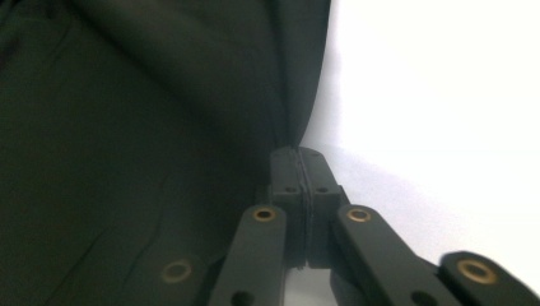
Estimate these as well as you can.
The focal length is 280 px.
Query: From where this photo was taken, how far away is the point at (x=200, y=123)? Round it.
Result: 5 inches.
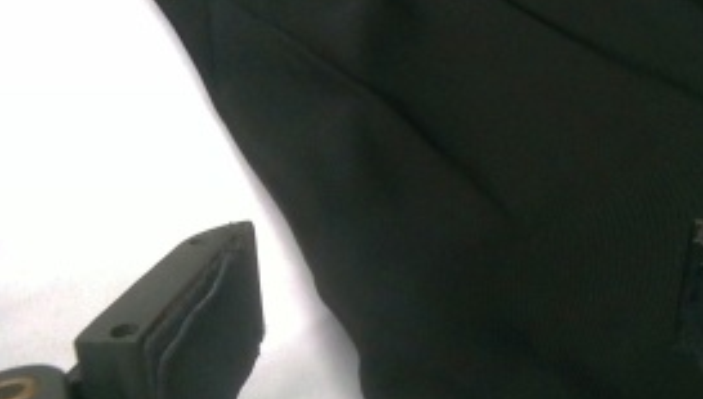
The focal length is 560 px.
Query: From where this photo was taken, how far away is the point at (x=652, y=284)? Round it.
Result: 6 inches.
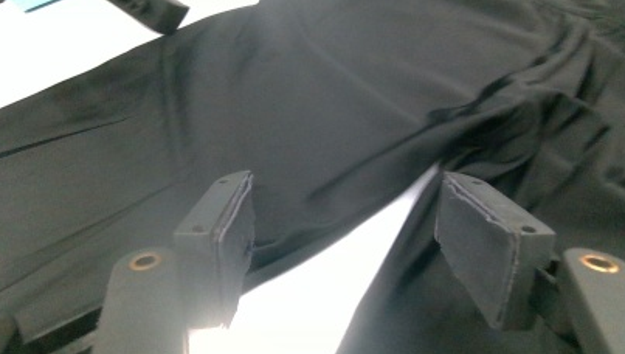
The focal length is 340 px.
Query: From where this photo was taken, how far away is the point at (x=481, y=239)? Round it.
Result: 3 inches.
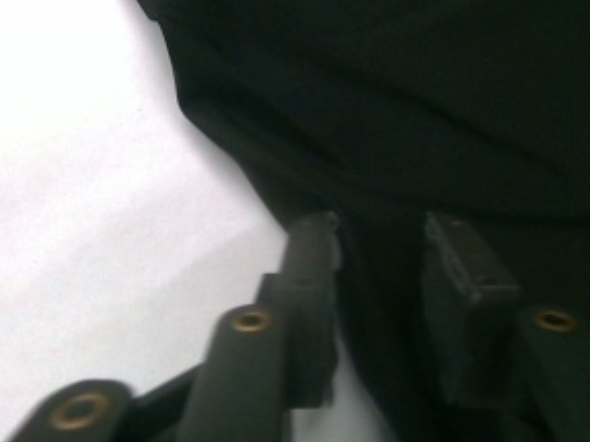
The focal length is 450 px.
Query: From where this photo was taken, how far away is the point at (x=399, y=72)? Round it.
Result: 5 inches.
